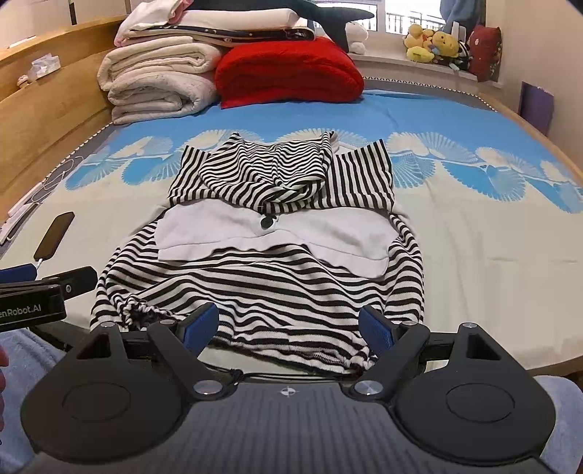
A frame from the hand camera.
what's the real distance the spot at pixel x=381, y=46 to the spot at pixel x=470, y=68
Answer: 74.8cm
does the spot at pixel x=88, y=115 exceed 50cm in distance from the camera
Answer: yes
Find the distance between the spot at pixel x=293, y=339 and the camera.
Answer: 30.5cm
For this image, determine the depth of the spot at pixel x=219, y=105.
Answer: 102.4cm
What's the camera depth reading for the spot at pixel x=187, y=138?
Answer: 79.9cm
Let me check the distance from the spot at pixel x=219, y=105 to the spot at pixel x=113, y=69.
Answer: 60.8cm
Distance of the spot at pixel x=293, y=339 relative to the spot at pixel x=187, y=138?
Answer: 75.5cm
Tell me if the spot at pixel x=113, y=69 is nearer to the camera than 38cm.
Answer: no
